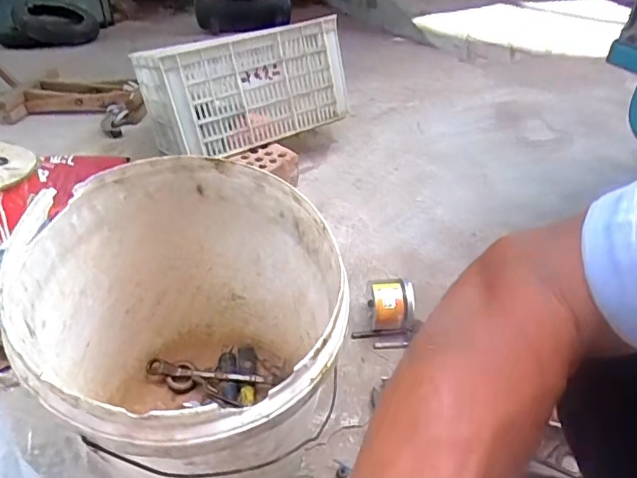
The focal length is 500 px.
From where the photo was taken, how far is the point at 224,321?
2.498 feet

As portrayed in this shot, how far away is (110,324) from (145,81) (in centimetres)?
66.5

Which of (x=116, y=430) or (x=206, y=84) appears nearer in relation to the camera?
(x=116, y=430)

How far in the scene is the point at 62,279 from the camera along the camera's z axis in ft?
1.77

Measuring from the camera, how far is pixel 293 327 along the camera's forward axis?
672mm

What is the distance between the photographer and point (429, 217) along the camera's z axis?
1.07m

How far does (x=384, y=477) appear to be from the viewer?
0.21 m

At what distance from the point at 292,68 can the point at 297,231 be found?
27.63 inches

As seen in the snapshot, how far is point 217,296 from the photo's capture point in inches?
28.31

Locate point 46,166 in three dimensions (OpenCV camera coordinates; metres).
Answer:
(-0.634, -0.169, 1.173)

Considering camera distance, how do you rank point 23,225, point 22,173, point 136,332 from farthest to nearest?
point 22,173 → point 136,332 → point 23,225

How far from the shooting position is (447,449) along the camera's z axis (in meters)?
0.21

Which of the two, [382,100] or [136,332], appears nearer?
[136,332]

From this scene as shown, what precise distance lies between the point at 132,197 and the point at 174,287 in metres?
0.16

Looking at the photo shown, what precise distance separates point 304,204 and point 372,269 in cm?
44.3

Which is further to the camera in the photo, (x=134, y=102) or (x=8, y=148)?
(x=134, y=102)

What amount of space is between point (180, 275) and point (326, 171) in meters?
0.61

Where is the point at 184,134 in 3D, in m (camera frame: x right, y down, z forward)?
(-0.275, -0.215, 1.035)

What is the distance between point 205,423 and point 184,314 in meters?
0.38

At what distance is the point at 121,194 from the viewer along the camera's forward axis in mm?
564

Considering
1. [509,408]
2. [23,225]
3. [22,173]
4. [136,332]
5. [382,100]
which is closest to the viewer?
[509,408]

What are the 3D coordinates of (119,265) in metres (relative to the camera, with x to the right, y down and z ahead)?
(-0.241, 0.032, 0.611)

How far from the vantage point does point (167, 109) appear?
105.2cm
